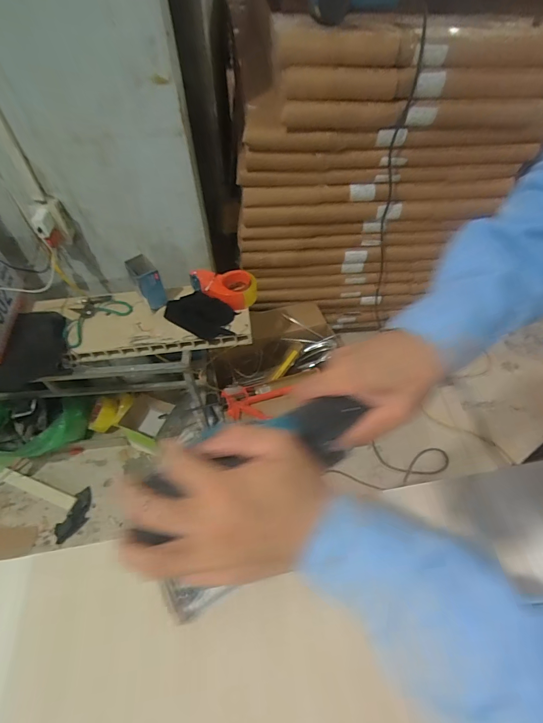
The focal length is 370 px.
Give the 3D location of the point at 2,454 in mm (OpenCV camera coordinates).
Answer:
(-772, 266, 1071)

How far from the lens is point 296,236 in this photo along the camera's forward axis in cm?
118.2

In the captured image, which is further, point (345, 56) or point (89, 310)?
point (89, 310)

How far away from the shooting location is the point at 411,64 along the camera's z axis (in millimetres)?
817

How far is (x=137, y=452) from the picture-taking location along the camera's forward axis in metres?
1.29

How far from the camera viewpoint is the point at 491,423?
4.348ft

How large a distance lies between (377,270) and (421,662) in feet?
4.03

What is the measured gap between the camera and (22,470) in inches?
46.97

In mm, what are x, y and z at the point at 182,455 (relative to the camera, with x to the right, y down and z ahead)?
(-63, 66, 263)

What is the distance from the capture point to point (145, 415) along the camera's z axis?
1.30 meters

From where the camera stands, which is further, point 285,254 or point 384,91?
point 285,254

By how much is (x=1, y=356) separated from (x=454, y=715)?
995 millimetres

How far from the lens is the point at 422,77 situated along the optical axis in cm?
83.5

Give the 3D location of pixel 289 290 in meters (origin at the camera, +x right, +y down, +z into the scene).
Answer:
(0.066, -0.257, 1.343)

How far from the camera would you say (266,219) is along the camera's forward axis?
3.674 feet

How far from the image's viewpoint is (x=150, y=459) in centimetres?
129.7

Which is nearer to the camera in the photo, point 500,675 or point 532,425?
point 500,675

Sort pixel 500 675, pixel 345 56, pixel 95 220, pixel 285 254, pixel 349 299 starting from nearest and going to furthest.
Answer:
1. pixel 500 675
2. pixel 345 56
3. pixel 95 220
4. pixel 285 254
5. pixel 349 299

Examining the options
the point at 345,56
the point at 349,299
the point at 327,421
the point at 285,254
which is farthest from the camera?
the point at 349,299

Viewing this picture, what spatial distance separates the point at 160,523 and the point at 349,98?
96.0 centimetres

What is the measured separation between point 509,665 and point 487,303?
0.24m

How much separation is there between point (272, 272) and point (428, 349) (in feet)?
3.40

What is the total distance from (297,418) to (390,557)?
0.12 m
